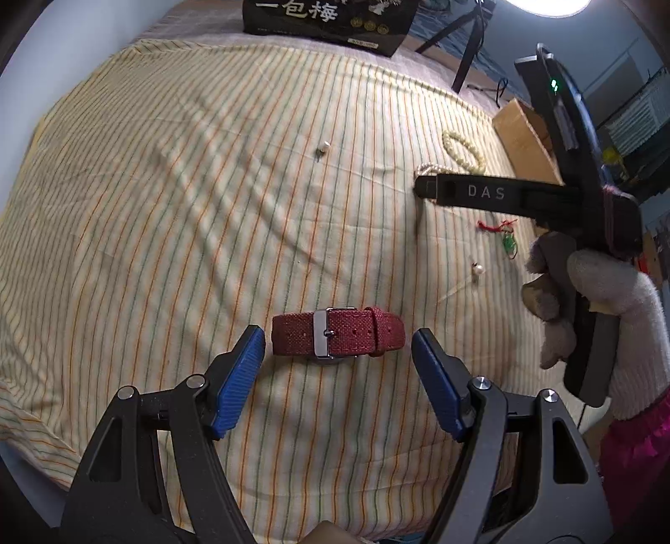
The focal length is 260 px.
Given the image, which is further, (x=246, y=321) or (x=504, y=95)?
(x=504, y=95)

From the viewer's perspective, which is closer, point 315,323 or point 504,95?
point 315,323

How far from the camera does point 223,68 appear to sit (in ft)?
0.629

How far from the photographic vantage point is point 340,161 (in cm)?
18.9

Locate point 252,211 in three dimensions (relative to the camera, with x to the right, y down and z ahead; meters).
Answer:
(-0.053, -0.033, 0.156)

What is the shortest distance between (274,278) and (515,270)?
0.221m

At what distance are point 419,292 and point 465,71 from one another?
39.6cm

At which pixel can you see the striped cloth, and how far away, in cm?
(167, 188), 14.2 cm

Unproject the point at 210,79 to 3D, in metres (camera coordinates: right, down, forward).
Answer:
(-0.122, -0.180, 0.182)

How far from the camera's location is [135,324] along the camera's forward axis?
114 millimetres

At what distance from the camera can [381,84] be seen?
0.809 feet

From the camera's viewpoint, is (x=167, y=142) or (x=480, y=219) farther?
(x=480, y=219)

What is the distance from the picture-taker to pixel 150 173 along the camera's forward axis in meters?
0.141

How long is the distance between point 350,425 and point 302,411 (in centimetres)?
3.0

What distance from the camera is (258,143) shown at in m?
0.173

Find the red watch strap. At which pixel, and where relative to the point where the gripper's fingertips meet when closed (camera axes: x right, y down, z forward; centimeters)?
(338, 335), offset (0.1, -0.7, -3.4)

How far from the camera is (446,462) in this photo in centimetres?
13.5

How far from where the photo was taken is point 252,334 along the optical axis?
105 mm

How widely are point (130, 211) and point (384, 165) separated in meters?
0.197
